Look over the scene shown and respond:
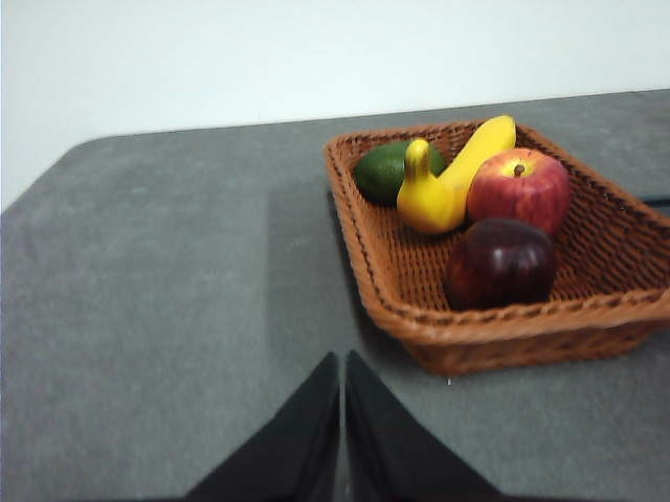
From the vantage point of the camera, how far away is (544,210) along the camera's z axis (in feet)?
1.057

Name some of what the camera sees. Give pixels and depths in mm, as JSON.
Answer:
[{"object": "banana", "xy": [452, 178], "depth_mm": 372}, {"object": "plum", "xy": [500, 261], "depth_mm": 266}, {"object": "green fruit", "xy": [382, 170], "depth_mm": 415}, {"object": "apple", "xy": [519, 188], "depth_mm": 322}, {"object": "basket", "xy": [403, 314], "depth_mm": 227}]

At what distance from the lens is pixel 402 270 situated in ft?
1.155

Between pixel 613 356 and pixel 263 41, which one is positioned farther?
pixel 263 41

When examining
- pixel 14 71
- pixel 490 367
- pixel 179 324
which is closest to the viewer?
pixel 490 367

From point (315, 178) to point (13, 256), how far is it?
293 mm

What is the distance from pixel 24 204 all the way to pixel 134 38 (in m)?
0.264

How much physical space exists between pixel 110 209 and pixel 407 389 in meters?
0.368

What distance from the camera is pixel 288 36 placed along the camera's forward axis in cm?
64.6

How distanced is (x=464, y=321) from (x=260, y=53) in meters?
0.553

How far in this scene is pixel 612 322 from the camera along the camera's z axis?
22.4 centimetres

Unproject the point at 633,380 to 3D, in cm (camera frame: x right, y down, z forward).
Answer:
(16.3, 7.2, 26.8)

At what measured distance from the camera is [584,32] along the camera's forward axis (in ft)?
2.299

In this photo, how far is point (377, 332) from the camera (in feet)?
1.018

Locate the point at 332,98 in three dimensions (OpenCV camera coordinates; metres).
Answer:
(-0.015, -0.226, 0.701)

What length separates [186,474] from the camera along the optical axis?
23.2 centimetres

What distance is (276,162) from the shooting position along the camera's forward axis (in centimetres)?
57.4

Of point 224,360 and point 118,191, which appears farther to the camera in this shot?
point 118,191
